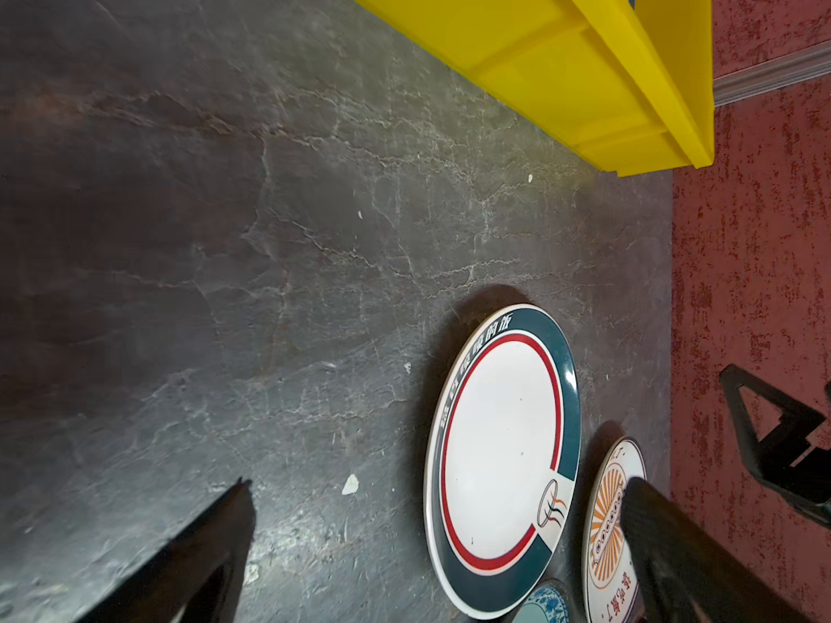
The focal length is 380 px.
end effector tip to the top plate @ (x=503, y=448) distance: 18.2 centimeters
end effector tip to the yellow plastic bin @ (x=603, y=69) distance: 23.1 centimeters
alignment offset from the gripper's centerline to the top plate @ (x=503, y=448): right by 4.6 centimeters, down by 12.5 centimeters
